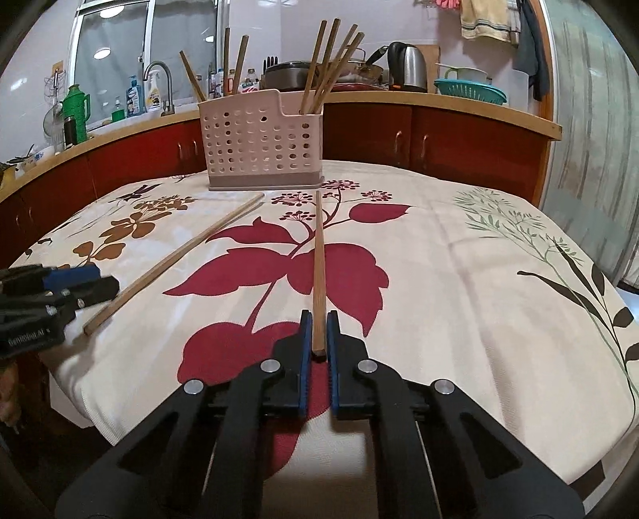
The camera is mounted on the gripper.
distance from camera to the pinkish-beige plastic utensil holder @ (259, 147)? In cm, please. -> 31.1 centimetres
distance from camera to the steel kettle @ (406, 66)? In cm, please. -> 61.7 centimetres
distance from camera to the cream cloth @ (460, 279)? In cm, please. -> 16.0 centimetres
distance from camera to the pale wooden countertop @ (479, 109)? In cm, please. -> 42.4 centimetres
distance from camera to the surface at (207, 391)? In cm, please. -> 6.5 centimetres
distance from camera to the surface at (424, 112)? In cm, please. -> 54.0 centimetres
